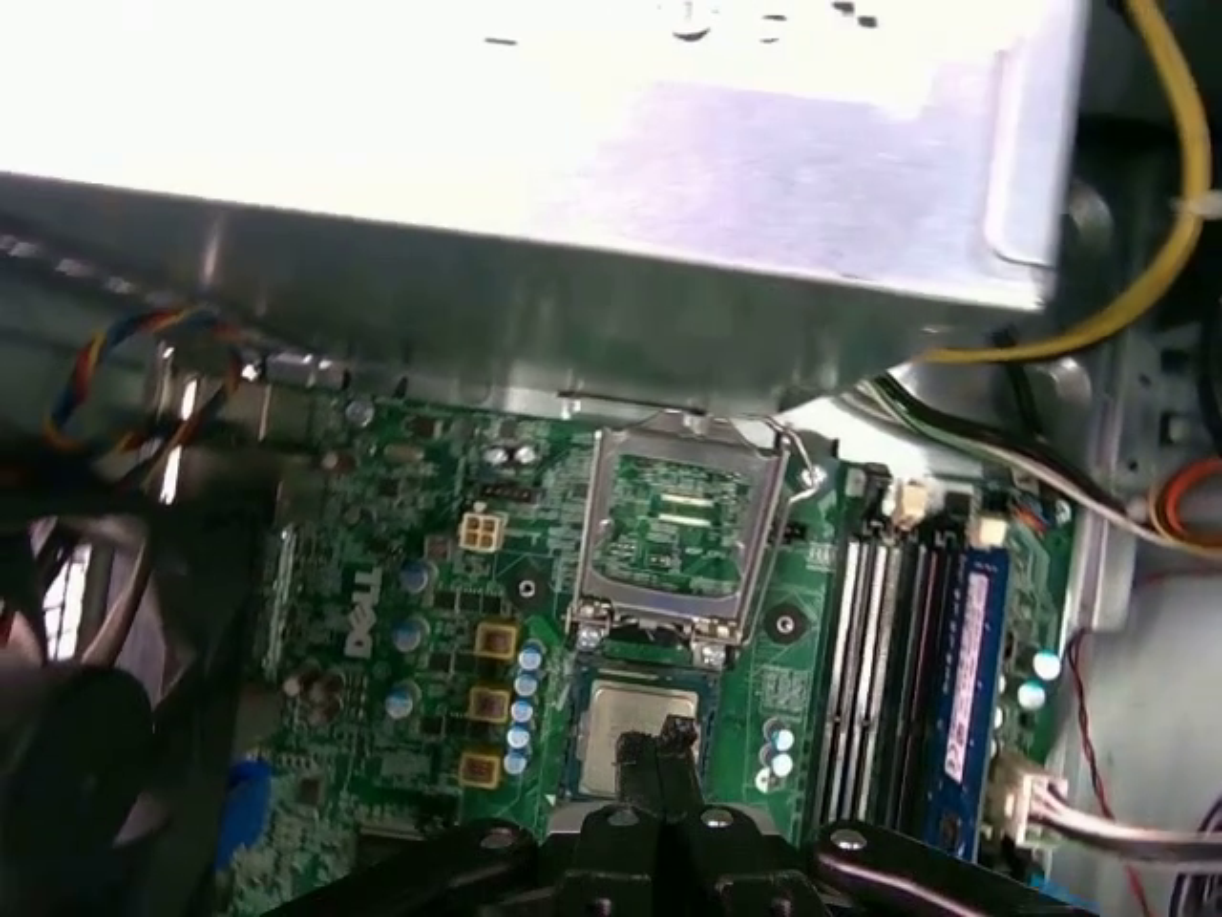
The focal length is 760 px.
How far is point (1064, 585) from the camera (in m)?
0.217
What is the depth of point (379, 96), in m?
0.079
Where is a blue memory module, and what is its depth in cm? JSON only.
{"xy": [974, 625], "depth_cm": 19.6}
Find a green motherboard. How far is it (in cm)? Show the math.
Pixel: (451, 698)
Opposite edges: (257, 649), (828, 721)
Apparent size = √((828 - 257)² + (721 - 649)²) = 576 px
Actual size ≈ 16.6 cm
Distance from the camera = focal length × actual size / apparent size = 760 × 16.6 / 576 = 21.9 cm
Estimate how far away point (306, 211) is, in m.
0.080
